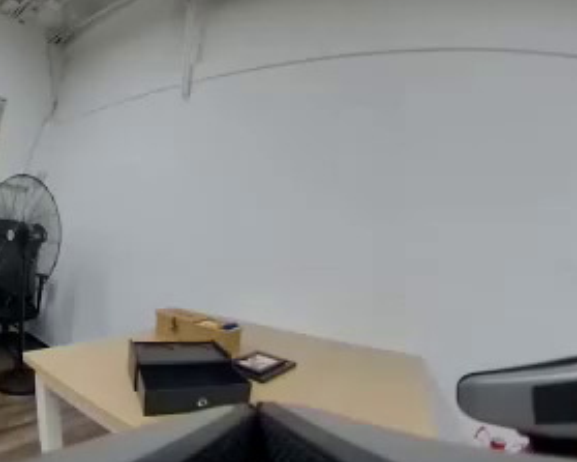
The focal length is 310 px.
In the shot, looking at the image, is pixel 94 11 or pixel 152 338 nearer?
pixel 152 338

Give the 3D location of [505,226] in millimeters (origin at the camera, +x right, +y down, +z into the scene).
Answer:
(867, -27, 1141)

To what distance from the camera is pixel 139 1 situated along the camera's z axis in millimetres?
2237

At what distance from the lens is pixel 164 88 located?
196.4 cm

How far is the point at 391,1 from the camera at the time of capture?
4.693 ft

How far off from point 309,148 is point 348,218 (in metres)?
0.40

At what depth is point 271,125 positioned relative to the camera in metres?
1.60

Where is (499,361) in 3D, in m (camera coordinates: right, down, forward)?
(0.851, 0.496, 1.075)

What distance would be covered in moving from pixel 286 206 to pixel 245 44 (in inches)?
42.13

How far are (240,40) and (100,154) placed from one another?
1.38 metres

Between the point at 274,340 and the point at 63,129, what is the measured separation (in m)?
2.82

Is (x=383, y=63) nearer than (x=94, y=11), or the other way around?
(x=383, y=63)

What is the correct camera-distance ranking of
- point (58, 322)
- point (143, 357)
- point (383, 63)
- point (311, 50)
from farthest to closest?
point (58, 322)
point (311, 50)
point (383, 63)
point (143, 357)

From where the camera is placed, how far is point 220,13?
73.66 inches

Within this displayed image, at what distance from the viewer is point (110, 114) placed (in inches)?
85.69

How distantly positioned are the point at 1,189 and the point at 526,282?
2.95 m

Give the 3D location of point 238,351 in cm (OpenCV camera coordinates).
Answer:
(-16.5, 41.4, 101.0)

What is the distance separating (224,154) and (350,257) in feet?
2.94

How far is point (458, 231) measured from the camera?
1.21 meters

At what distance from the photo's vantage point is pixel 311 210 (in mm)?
1462

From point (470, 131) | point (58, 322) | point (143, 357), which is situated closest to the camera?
point (143, 357)

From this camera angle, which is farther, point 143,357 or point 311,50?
point 311,50

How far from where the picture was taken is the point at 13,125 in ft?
7.35
